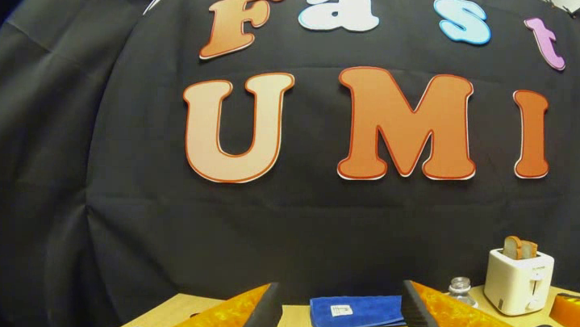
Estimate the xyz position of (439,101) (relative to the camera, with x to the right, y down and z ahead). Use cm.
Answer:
(36.9, -18.7, 55.7)

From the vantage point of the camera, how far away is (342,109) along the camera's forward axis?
618mm

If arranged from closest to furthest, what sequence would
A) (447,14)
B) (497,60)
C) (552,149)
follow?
(552,149) < (497,60) < (447,14)

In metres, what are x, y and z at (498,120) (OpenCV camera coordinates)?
(0.537, -0.141, 0.506)

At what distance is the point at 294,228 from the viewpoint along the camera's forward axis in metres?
0.63

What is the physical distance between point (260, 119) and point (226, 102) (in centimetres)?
11.5

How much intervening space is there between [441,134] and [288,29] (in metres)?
0.55

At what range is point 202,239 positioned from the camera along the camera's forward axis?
0.65 meters

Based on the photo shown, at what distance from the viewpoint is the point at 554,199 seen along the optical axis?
1.434 feet

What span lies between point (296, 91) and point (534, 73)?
2.472 feet

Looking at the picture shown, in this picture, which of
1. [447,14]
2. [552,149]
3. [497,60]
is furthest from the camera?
[447,14]

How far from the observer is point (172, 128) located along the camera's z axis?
0.68 meters

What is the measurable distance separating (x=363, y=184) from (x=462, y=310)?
53.1 centimetres

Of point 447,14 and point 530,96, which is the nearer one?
point 530,96

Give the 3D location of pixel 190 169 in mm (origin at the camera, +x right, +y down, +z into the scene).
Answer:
(-271, 14, 666)

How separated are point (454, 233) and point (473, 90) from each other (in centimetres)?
44.1

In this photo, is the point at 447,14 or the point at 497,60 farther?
the point at 447,14

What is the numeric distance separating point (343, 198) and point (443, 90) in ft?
1.35

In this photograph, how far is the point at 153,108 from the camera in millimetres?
684

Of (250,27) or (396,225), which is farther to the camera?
(250,27)

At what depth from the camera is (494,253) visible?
0.46 m

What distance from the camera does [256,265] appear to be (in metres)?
0.64

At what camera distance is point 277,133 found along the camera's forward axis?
2.130 feet
